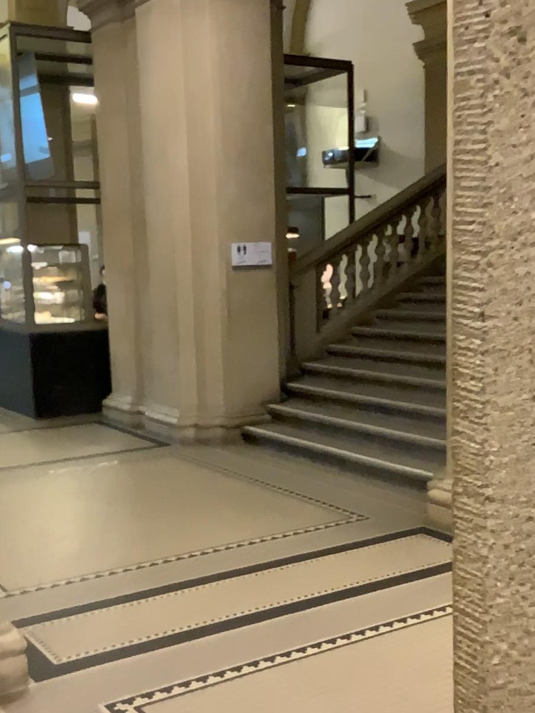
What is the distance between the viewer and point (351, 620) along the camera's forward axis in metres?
4.25

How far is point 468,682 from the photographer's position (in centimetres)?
40

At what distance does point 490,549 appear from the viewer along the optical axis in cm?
39

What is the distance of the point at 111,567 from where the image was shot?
4959 mm

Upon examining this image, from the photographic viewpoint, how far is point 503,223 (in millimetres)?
374

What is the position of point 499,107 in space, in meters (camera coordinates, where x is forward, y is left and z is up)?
(0.37, -0.09, 0.10)

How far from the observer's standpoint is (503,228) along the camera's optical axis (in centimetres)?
37

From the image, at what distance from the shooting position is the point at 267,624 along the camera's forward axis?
13.9 ft

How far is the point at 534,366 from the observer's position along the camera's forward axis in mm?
367

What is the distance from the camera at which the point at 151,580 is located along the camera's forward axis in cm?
479
